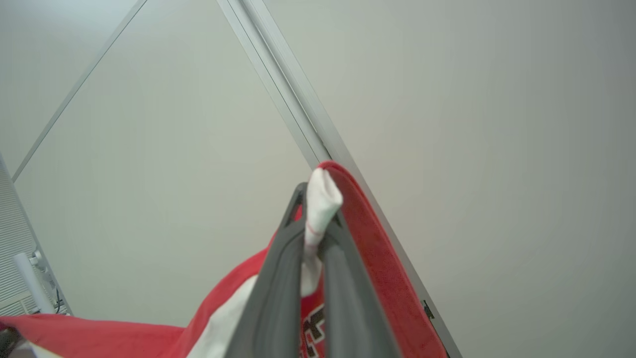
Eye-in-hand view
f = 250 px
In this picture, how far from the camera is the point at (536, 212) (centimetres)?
approximately 31.1 cm
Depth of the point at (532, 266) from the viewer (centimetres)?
approximately 32.1 cm
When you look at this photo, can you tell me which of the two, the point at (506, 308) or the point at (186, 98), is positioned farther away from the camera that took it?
the point at (186, 98)
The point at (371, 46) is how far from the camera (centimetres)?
approximately 35.1 cm
